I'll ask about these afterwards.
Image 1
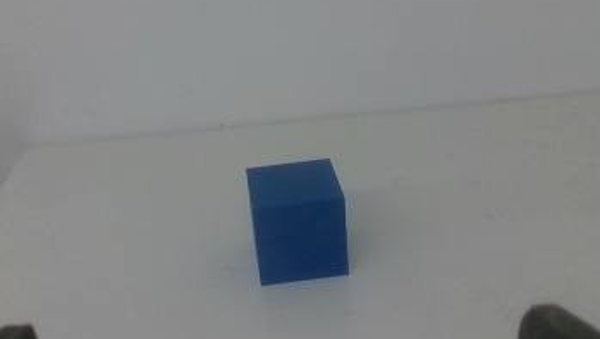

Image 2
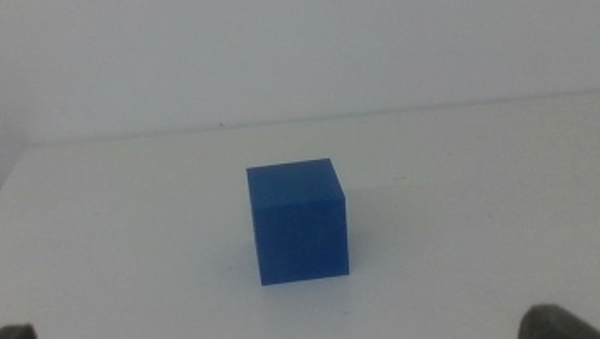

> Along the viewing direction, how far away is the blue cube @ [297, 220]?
approximately 419 mm
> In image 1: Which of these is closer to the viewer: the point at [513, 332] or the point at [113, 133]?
the point at [513, 332]
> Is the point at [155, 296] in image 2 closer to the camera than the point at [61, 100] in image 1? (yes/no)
yes
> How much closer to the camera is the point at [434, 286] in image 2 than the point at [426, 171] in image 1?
120 mm
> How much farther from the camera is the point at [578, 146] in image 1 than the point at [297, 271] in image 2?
127 mm
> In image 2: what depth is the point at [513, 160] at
approximately 557 mm
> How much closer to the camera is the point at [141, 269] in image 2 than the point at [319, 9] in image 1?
137 mm
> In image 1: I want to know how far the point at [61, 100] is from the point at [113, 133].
approximately 49 mm
